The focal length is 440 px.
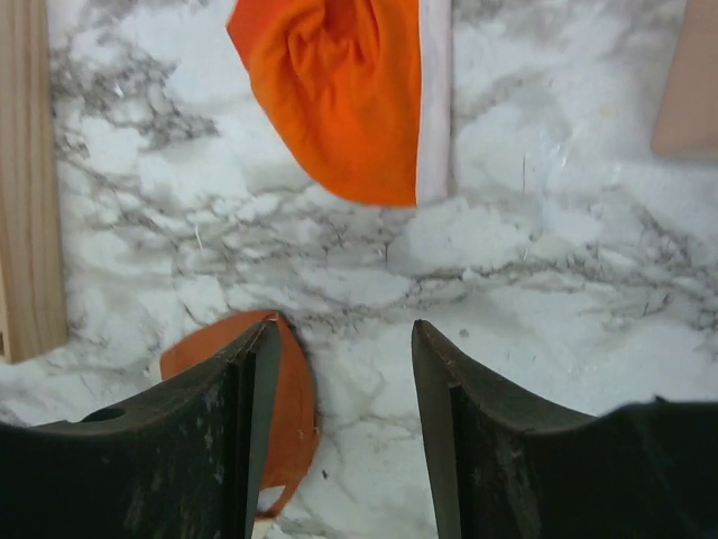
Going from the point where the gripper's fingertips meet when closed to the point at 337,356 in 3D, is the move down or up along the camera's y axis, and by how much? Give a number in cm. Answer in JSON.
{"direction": "down", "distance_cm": 3.9}

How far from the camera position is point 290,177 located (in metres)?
0.288

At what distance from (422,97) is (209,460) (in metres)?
0.215

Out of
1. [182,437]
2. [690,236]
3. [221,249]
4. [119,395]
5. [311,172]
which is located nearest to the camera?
[182,437]

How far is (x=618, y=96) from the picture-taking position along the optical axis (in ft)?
0.727

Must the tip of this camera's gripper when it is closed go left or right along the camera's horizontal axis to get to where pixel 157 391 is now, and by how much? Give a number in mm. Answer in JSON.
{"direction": "left", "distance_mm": 34}

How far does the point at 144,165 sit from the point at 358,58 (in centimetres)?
18.3

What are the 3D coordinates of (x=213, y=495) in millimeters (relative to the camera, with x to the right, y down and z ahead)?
(-28, 42, 83)

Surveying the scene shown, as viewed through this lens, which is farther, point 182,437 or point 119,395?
point 119,395

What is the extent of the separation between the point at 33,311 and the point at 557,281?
394 mm

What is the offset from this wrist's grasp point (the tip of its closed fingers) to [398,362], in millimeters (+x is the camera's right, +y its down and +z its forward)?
(30, 40, 143)

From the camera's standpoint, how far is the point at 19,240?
1.094ft

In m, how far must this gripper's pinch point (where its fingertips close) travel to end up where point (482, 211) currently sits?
0.141

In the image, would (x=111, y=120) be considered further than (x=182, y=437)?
Yes

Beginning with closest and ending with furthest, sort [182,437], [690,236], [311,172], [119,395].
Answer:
[182,437] < [690,236] < [311,172] < [119,395]

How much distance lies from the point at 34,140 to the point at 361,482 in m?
0.357

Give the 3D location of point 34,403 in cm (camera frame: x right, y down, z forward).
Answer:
(-32.1, 12.8, 42.5)

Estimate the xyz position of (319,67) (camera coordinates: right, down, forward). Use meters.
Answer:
(-0.025, -0.117, 0.250)

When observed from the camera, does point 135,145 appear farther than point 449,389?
Yes

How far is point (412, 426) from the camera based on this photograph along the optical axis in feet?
0.980

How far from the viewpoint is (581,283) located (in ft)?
0.806

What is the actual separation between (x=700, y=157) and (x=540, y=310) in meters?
0.110

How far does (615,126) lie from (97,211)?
0.365 metres

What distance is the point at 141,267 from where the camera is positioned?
1.132ft

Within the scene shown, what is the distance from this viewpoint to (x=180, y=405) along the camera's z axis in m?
0.076

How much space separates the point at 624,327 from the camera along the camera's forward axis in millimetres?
243

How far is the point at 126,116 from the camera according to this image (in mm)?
320
